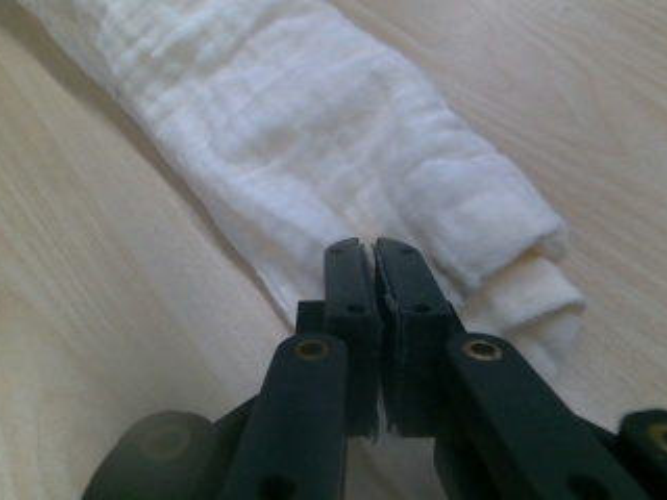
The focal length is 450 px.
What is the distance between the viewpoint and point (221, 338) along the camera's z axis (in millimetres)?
117

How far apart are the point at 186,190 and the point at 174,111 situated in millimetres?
27

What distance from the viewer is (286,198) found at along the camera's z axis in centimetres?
11.4

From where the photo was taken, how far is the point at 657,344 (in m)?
0.11

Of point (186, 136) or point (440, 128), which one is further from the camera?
point (186, 136)

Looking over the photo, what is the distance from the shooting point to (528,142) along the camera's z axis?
13.7 centimetres

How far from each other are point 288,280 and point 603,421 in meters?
0.08

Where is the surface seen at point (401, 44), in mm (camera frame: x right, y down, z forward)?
(24, -74, 163)

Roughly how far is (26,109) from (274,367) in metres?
0.16

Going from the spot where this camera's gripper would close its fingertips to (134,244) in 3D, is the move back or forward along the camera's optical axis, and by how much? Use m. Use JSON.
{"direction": "forward", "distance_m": 0.021}

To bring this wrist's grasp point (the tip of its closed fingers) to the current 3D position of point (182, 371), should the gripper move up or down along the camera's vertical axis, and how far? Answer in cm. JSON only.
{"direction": "down", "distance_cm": 2.4}

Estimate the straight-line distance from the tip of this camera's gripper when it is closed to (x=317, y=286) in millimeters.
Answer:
18

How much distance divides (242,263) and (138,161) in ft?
0.20

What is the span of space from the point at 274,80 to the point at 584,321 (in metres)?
0.11

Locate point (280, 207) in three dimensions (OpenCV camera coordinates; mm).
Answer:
(-13, -10, 111)

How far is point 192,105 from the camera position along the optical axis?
0.14 m

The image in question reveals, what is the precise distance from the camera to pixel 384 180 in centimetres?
11.2

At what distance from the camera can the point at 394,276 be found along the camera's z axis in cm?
8.5

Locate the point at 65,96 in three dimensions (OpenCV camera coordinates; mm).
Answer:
(-100, -57, 167)

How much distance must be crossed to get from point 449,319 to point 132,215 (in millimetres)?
106

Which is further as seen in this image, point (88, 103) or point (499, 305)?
point (88, 103)

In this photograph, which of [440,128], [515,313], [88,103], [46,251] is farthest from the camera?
[88,103]

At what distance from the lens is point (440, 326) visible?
0.07 meters

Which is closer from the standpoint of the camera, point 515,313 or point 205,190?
point 515,313

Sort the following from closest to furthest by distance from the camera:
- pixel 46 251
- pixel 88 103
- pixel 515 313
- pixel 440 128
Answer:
pixel 515 313, pixel 440 128, pixel 46 251, pixel 88 103

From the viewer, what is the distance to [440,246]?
0.10 m

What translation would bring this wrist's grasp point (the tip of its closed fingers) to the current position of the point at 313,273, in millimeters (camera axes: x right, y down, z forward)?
(-12, -1, -13)
